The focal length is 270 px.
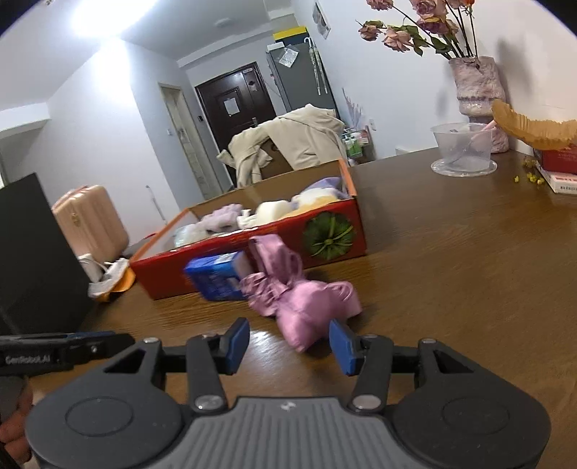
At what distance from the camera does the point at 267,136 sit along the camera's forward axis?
3.697 ft

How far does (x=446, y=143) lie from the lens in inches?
16.25

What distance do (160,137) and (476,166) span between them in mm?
3175

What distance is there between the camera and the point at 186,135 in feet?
11.629

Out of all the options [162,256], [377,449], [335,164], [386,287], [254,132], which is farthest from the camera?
[254,132]

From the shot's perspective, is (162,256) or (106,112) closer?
(162,256)

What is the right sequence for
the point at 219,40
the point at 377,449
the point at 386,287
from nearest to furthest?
the point at 377,449
the point at 386,287
the point at 219,40

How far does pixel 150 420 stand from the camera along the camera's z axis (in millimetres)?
45

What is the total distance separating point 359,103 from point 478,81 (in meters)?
1.650

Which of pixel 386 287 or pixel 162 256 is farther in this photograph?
pixel 162 256

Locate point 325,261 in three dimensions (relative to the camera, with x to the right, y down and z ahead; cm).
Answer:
(4.1, 0.1, 31.2)

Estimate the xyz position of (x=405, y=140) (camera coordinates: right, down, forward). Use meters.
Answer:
(0.615, -0.639, 1.231)

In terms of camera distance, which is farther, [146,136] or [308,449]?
[146,136]

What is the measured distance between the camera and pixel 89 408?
1.68 inches

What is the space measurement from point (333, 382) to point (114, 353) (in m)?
0.166

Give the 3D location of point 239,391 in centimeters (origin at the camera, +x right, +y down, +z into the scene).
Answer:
(-4.1, 10.6, 19.7)

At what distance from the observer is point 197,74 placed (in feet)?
12.211

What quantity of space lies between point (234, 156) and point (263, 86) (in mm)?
3765

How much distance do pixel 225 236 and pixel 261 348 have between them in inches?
5.42

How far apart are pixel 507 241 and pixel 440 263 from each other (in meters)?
0.094

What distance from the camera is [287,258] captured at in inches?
9.85

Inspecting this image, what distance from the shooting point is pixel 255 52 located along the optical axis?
11.708 ft

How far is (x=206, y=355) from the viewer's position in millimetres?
79
